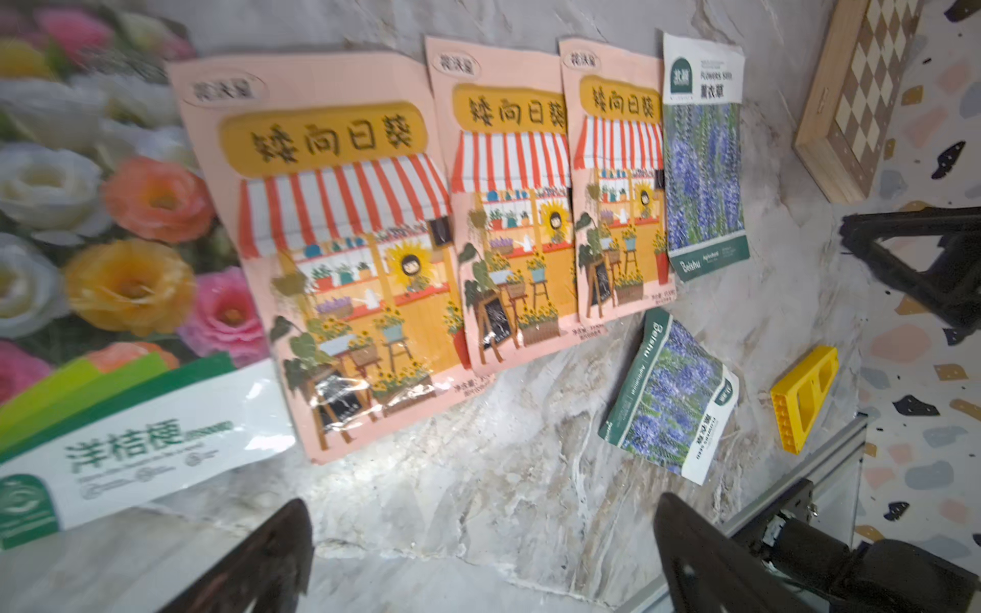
Q: How far vertically does the glossy flower packet at column 495, row 88 sit from the gripper's forward line, in the gripper's own frame? Use millimeters. Digits only. Use signs: + is up.
A: +110
Q: Going 300 mm along the direction the fingers point: short of the glossy flower packet at column 495, row 88 still?
A: No.
Q: Figure out whether the flower seed packet at column 679, row 394 lies left or right of the hand.
A: right
Q: Relative to the gripper, how far over to the left or right is the glossy flower packet at column 495, row 88? Use millimeters. Digits only. Use signs: + is right.
A: +6
